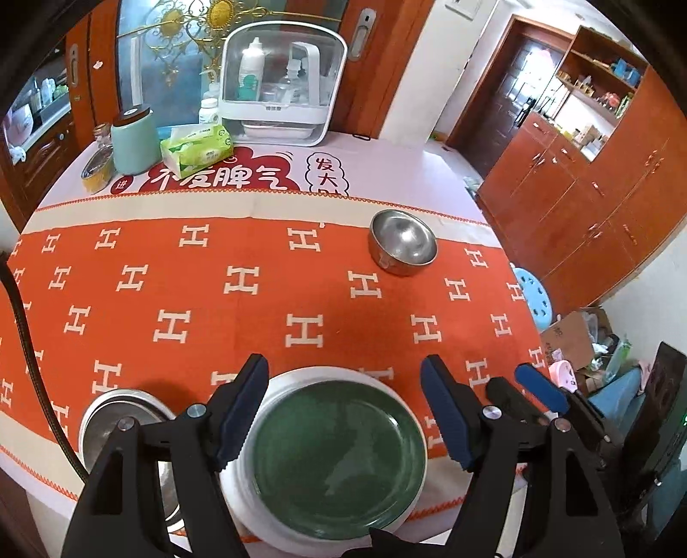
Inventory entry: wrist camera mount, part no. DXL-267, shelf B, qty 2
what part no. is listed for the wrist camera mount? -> DXL-267
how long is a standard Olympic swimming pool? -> 50 metres
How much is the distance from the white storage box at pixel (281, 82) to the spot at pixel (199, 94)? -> Approximately 27.3 centimeters.
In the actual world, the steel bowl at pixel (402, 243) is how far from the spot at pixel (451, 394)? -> Approximately 34.5 centimeters.
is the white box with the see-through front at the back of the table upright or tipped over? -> It's standing upright.
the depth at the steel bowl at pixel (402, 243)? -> Somewhere near 40.9 centimeters.
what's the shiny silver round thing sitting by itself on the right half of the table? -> It's a small metal bowl.
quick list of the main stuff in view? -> Tablecloth, metal bowls, green dish, tissue pack, clear-front box, cabinets
